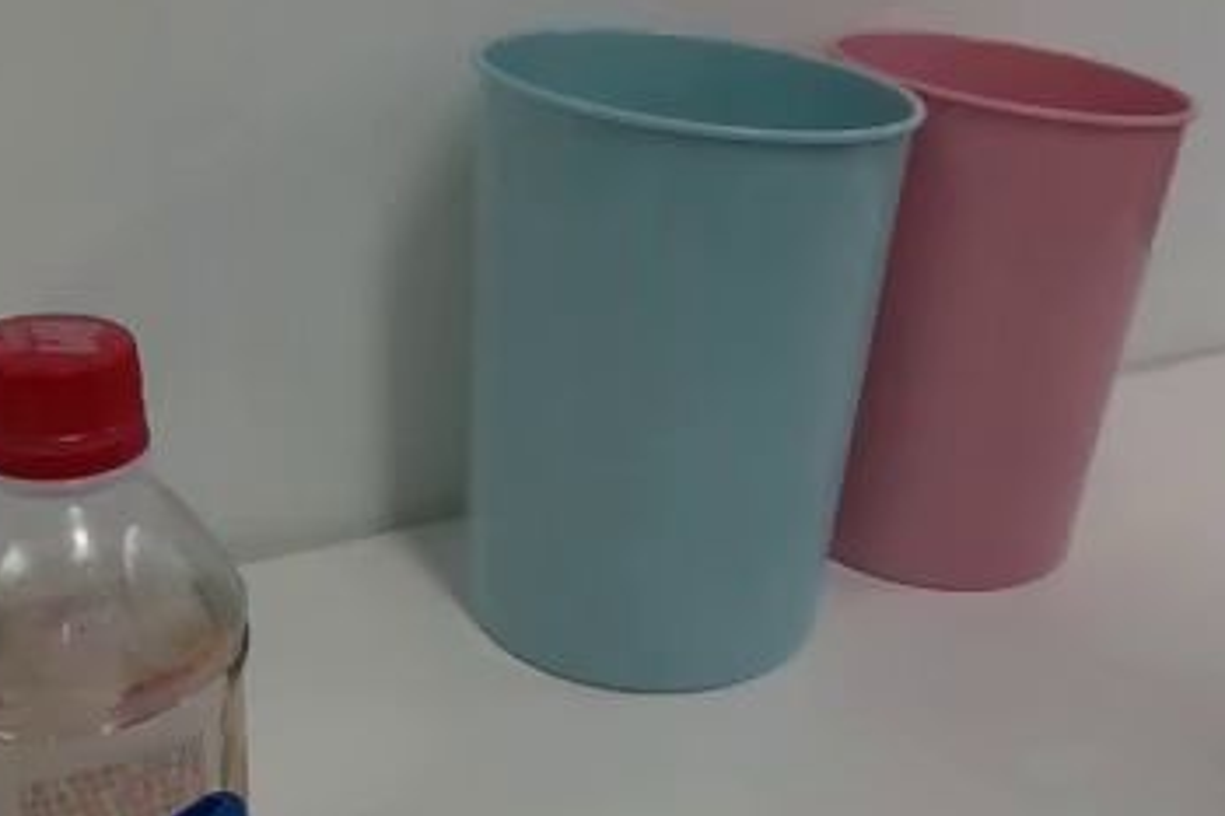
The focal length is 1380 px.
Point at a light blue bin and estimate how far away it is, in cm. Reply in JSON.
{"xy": [673, 299], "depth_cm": 46.4}
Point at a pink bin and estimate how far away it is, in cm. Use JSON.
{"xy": [1023, 236], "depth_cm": 56.1}
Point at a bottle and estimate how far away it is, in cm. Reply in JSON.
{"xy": [96, 656], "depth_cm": 26.9}
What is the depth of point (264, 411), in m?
0.555
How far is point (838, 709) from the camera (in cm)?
54.2
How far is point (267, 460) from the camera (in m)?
0.565
